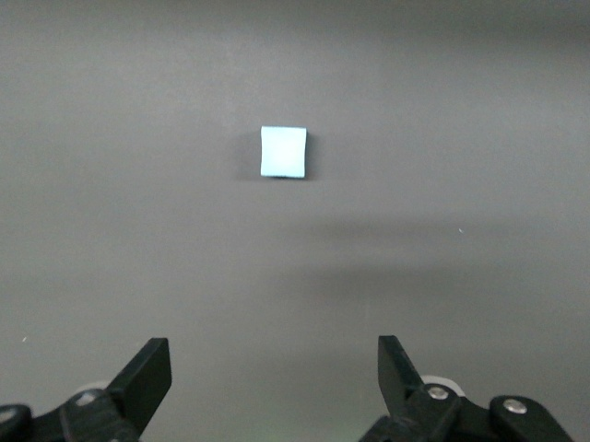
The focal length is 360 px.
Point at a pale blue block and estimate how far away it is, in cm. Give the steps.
Position in the image: (283, 143)
Edges: (283, 127), (283, 176)
Apparent size = 176 − 127 = 49 px
Physical size ≈ 6.2 cm
Depth = focal length × physical size / apparent size = 360 × 6.2 / 49 = 45.6 cm
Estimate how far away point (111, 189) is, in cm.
53.2
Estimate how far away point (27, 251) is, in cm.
55.4
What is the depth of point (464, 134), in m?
0.514
